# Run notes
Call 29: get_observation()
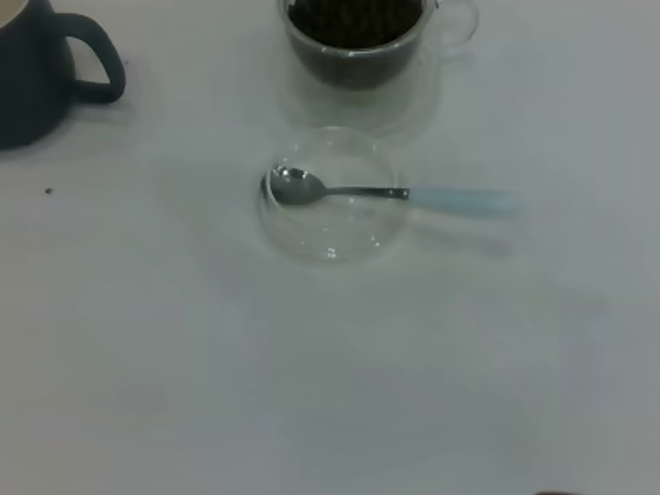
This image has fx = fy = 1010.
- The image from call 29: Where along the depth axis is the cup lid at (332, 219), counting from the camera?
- Approx. 55.9 centimeters.
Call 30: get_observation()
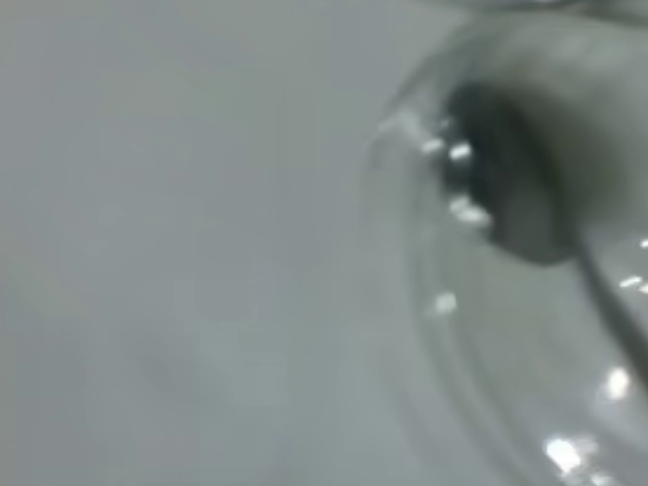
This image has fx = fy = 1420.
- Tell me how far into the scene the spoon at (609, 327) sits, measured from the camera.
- Approx. 20.7 centimeters.
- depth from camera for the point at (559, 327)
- Approx. 21.7 centimeters.
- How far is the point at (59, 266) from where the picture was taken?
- Approx. 32.8 centimeters.
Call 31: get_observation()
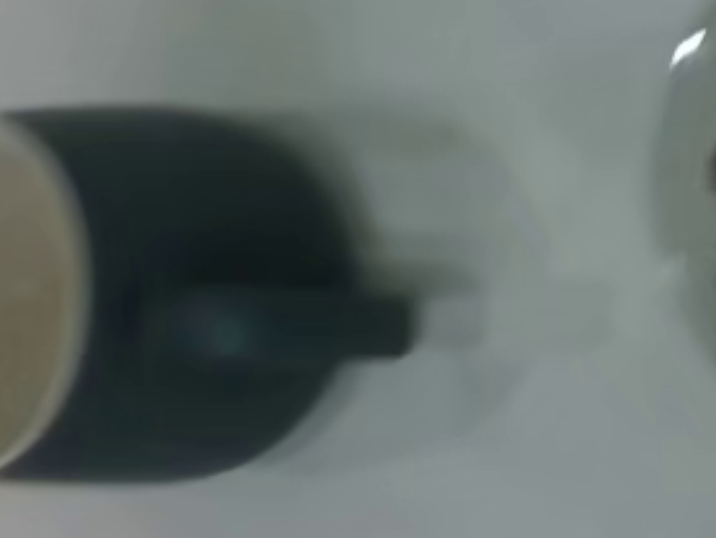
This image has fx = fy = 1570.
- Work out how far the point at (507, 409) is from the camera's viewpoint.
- Approx. 36.7 centimeters.
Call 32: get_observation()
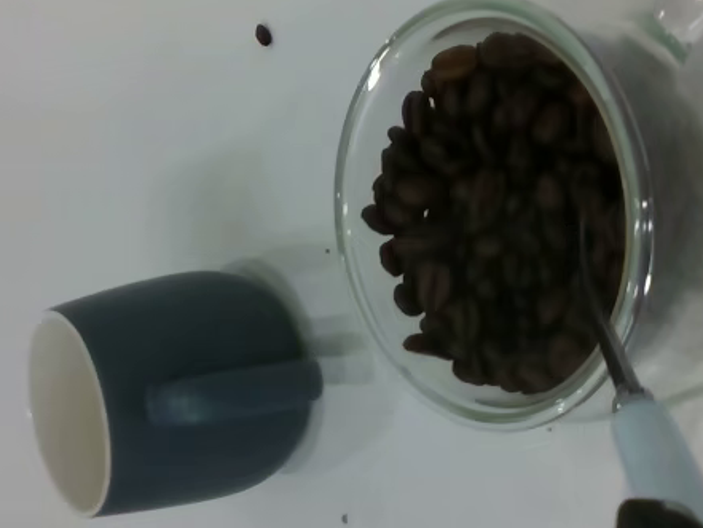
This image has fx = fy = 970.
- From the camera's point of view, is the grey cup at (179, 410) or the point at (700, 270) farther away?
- The grey cup at (179, 410).
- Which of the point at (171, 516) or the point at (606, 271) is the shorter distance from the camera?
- The point at (606, 271).
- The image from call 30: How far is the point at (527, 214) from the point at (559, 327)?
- Approx. 1.8 centimeters.
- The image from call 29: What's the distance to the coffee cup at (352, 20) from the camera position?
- Approx. 56.1 centimeters.
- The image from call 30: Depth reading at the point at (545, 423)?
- Approx. 22.3 centimeters.
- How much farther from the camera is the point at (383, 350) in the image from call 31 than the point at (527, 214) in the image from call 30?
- 13.7 centimeters.
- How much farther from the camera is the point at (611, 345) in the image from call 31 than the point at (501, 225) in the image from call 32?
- 13.7 centimeters.
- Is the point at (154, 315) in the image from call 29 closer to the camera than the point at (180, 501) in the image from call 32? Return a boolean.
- False
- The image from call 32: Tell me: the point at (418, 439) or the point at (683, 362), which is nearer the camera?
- The point at (683, 362).
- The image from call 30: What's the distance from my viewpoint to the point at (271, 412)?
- Approx. 27.8 centimeters.
